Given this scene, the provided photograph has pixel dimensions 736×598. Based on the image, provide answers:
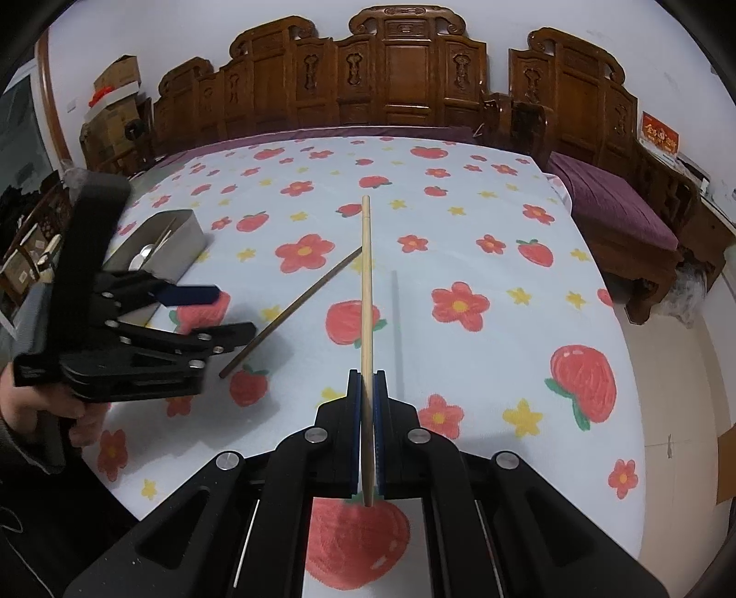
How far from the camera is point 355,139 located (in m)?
0.60

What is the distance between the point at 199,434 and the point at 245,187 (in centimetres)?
44.5

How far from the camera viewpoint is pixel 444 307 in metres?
0.25

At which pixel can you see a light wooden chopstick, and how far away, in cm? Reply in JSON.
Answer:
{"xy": [366, 285], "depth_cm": 15.3}

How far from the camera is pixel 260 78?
3.401ft

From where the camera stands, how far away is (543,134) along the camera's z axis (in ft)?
1.73

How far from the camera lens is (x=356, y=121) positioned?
110.2cm

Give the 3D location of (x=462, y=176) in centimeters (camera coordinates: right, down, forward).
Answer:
(16.5, -23.0, 43.1)

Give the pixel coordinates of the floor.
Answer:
(681, 391)

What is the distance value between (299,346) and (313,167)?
0.40 meters

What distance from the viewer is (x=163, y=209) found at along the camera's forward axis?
0.47 meters

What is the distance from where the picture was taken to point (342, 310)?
255mm

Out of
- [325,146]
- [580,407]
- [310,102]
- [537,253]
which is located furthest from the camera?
[310,102]

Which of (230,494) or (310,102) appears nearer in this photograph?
(230,494)

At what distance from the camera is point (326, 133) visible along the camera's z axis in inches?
40.62

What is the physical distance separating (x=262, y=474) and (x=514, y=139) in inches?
39.04

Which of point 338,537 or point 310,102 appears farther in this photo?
point 310,102

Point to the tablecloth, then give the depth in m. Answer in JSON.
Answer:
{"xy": [483, 258], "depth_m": 0.291}

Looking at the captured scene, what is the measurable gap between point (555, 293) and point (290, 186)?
1.393 ft

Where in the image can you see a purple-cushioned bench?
(612, 203)

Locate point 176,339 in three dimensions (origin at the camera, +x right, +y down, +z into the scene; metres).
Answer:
(-0.110, 0.017, 0.137)
